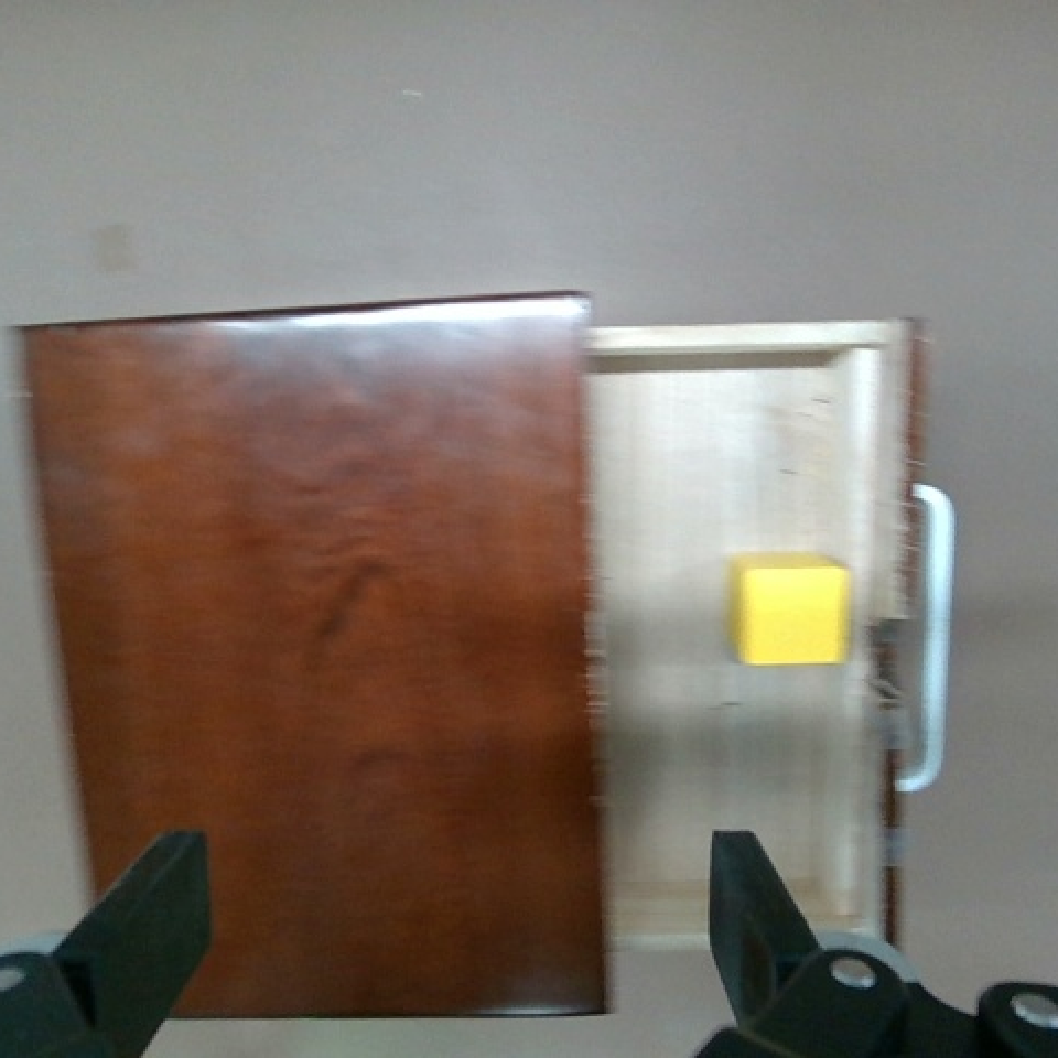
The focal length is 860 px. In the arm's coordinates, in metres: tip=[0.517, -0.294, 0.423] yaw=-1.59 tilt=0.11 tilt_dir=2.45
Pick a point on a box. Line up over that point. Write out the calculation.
Box: at (311, 664)
Where the gripper would land: (527, 589)
Gap right in the picture ≈ -0.101 m
Gap up in the picture ≈ -0.035 m
Picture right, in the arm's axes = (cos(yaw), sin(yaw)) = (cos(-1.59), sin(-1.59)) = (-0.019, -1.000)
Picture up, in the arm's axes = (-sin(yaw), cos(yaw)) = (1.000, -0.019)
Move = gap right × picture right + gap up × picture up = -0.101 × (-0.019, -1.000) + (-0.035) × (1.000, -0.019) = (-0.033, 0.102) m
New position = tip + move = (0.517, -0.294) + (-0.033, 0.102) = (0.484, -0.192) m
Distance to move = √((-0.033)² + 0.102²) = 0.107 m
Lined up already (within 0.02 m)? 0.107 ≥ 0.02, so no
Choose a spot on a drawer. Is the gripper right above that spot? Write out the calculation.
Drawer: at (732, 439)
Where the gripper would land: (527, 589)
Gap right in the picture ≈ 0.105 m
Gap up in the picture ≈ 0.058 m
Picture right, in the arm's axes = (cos(yaw), sin(yaw)) = (cos(-1.59), sin(-1.59)) = (-0.019, -1.000)
Picture up, in the arm's axes = (-sin(yaw), cos(yaw)) = (1.000, -0.019)
Move = gap right × picture right + gap up × picture up = 0.105 × (-0.019, -1.000) + 0.058 × (1.000, -0.019) = (0.056, -0.106) m
New position = tip + move = (0.517, -0.294) + (0.056, -0.106) = (0.573, -0.400) m
Distance to move = √(0.056² + (-0.106)²) = 0.120 m
Lined up (within 0.02 m)? 0.120 ≥ 0.02, so no
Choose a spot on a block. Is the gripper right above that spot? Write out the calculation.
Block: at (792, 609)
Where the gripper would land: (527, 589)
Gap right in the picture ≈ 0.127 m
Gap up in the picture ≈ -0.023 m
Picture right, in the arm's axes = (cos(yaw), sin(yaw)) = (cos(-1.59), sin(-1.59)) = (-0.019, -1.000)
Picture up, in the arm's axes = (-sin(yaw), cos(yaw)) = (1.000, -0.019)
Move = gap right × picture right + gap up × picture up = 0.127 × (-0.019, -1.000) + (-0.023) × (1.000, -0.019) = (-0.025, -0.127) m
New position = tip + move = (0.517, -0.294) + (-0.025, -0.127) = (0.492, -0.421) m
Distance to move = √((-0.025)² + (-0.127)²) = 0.129 m
Lined up (within 0.02 m)? 0.129 ≥ 0.02, so no
